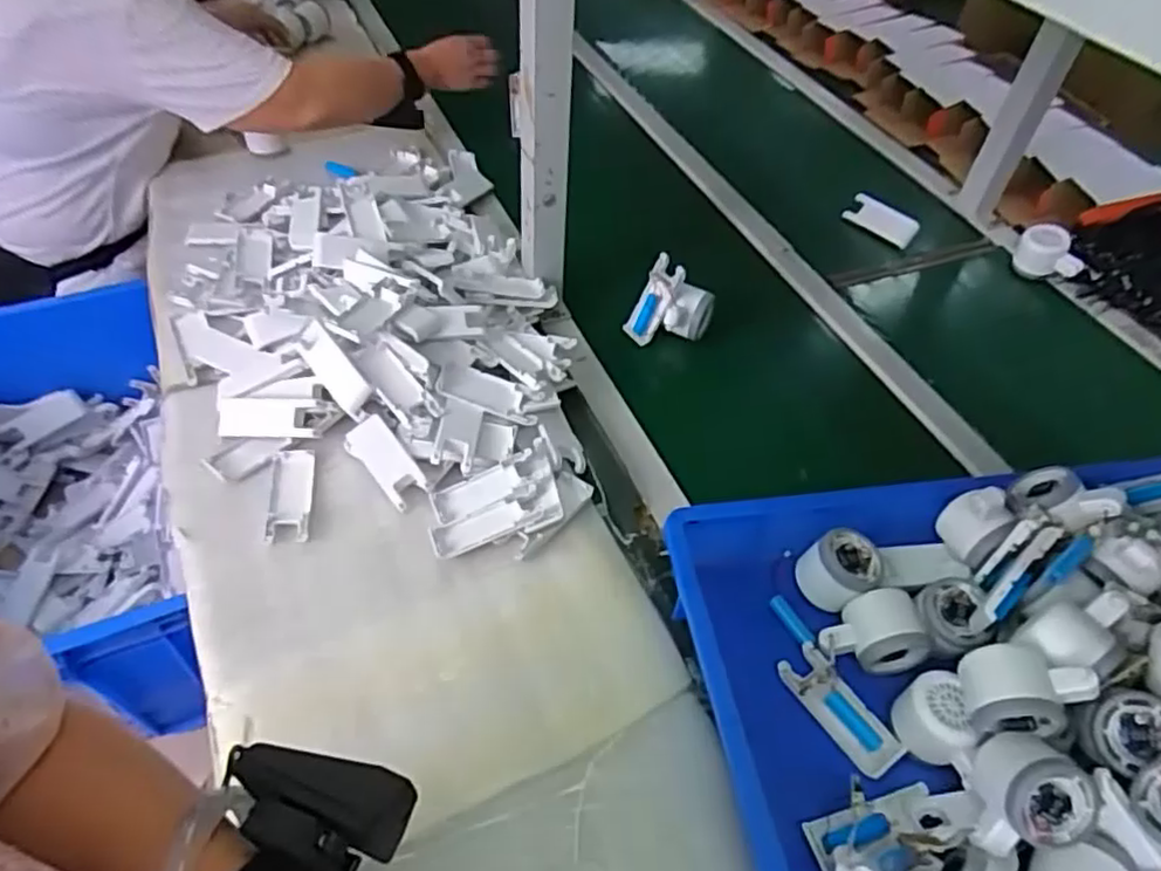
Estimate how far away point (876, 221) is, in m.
1.069
